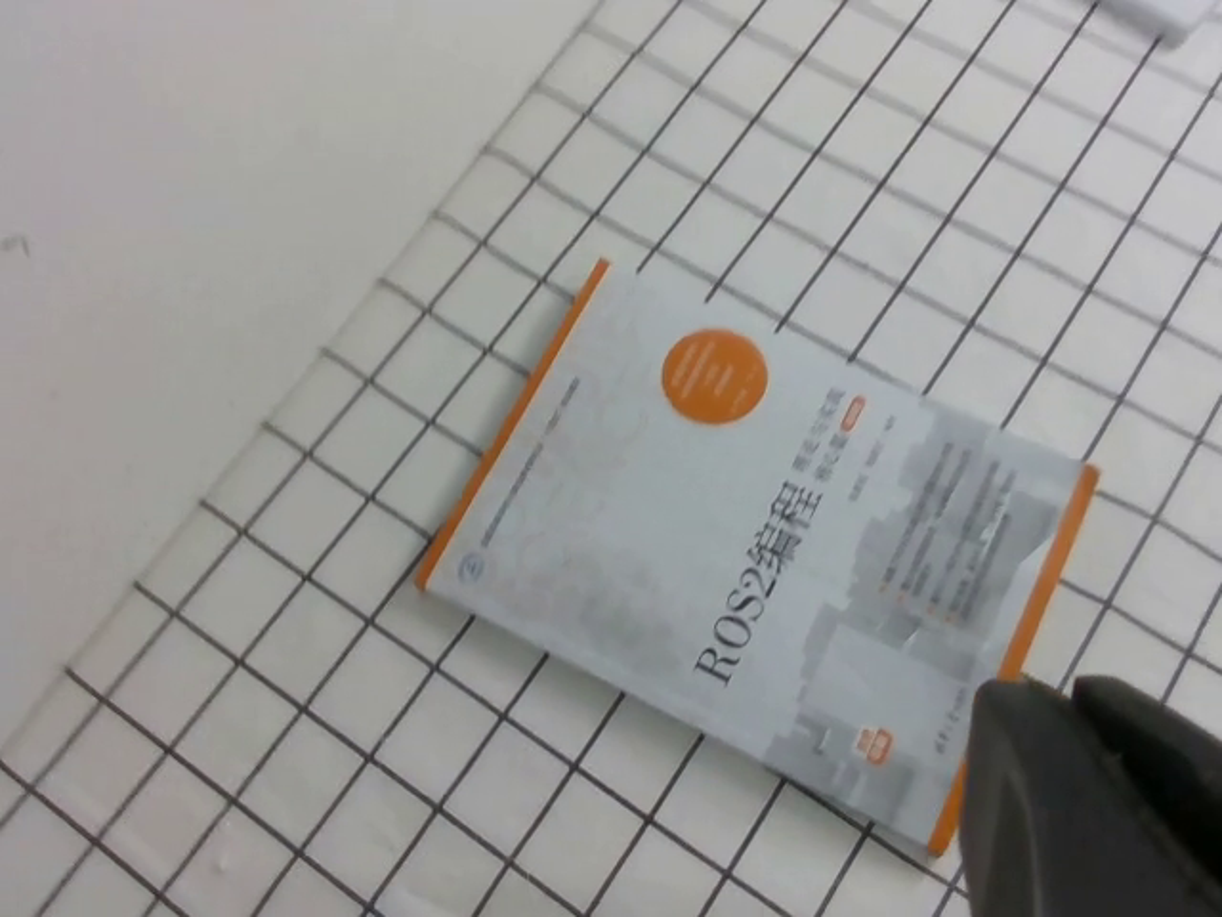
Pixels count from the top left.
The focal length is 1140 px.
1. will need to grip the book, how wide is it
262 mm
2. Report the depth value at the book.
528 mm
